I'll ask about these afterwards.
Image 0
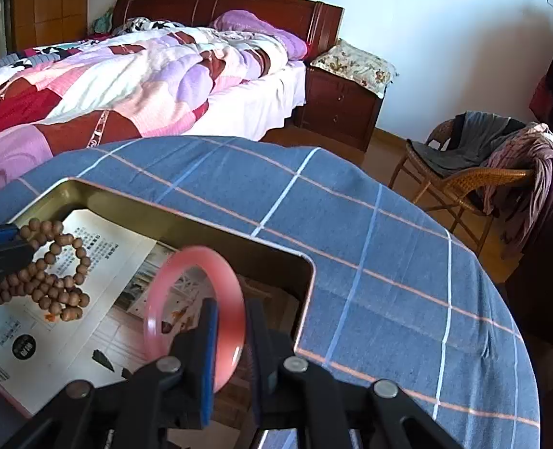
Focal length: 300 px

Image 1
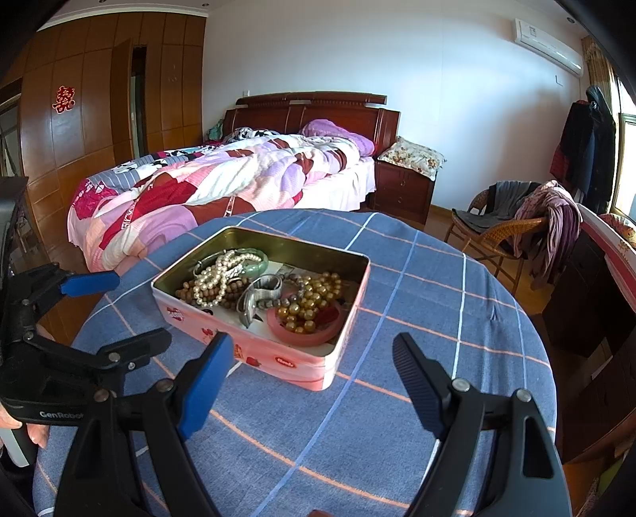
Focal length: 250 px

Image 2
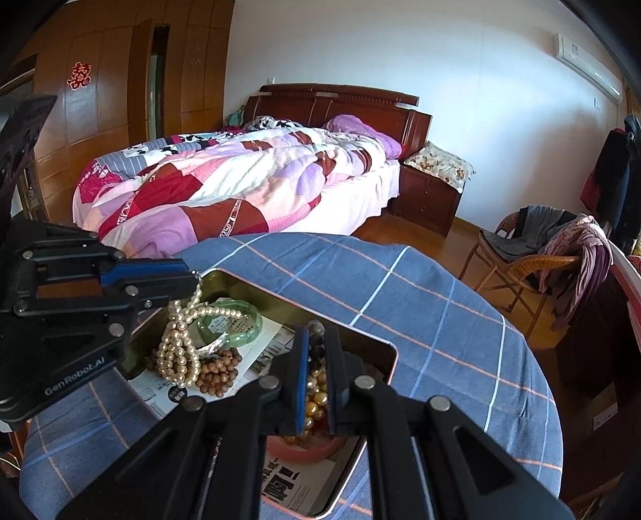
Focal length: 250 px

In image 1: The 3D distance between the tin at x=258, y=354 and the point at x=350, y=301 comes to 12.4 cm.
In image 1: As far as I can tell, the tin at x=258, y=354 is 18.1 cm from the camera.
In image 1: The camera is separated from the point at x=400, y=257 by 34.3 cm.
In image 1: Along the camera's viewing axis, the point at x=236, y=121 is 238.1 cm out.
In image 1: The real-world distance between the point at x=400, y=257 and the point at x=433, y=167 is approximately 174.7 cm.
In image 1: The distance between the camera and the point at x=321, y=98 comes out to 194.1 cm.
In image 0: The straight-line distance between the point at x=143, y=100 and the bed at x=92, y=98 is 15.7 cm.
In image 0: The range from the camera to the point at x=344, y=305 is 20.5 cm.
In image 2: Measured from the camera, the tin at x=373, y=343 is 19.2 cm away.
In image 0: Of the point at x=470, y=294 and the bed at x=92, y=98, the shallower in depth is the point at x=470, y=294.
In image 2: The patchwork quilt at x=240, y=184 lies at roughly 71.8 cm from the camera.
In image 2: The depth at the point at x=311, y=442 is 14.4 cm.
